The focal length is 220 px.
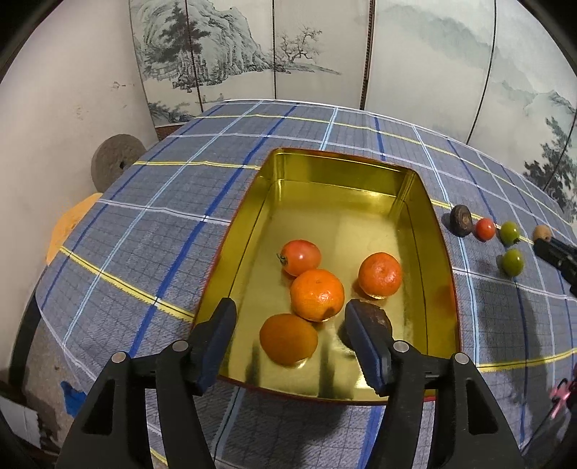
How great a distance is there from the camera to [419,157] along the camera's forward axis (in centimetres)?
34.3

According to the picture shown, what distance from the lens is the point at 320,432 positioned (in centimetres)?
11.3

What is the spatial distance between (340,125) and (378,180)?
9.25 inches

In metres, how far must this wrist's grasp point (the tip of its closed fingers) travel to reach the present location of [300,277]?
0.033

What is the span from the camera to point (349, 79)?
0.688 metres

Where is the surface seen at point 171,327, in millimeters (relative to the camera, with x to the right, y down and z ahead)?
(-101, 73, 163)

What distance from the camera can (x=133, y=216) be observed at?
0.815 ft

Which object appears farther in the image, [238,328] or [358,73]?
[358,73]

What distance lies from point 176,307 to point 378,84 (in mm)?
931

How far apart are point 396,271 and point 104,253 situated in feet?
1.072

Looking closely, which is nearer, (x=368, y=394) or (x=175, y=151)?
(x=368, y=394)

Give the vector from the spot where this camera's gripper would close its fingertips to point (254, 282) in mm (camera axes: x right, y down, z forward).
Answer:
(-30, -1, 60)

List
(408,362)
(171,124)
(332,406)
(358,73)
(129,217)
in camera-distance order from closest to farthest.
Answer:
(408,362)
(332,406)
(129,217)
(358,73)
(171,124)

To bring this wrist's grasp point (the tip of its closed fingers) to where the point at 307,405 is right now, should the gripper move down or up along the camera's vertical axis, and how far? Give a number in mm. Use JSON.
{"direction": "down", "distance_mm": 81}

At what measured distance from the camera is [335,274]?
19.6 centimetres

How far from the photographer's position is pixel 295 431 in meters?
0.115

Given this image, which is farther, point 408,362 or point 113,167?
point 113,167

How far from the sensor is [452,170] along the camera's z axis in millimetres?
325

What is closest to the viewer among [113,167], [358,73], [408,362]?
[408,362]

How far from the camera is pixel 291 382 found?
0.455ft

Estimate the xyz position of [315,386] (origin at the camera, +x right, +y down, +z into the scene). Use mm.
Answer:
(20, 104, 136)

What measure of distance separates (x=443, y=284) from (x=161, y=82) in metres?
1.689

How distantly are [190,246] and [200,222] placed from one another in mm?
33

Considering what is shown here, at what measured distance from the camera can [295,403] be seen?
129 mm

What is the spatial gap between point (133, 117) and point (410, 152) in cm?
171.5

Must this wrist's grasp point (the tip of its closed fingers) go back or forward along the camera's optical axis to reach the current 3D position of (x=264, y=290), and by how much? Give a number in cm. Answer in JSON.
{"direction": "forward", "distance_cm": 5.6}

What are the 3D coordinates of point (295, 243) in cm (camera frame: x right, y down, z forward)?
(0.6, 0.0, 18.1)
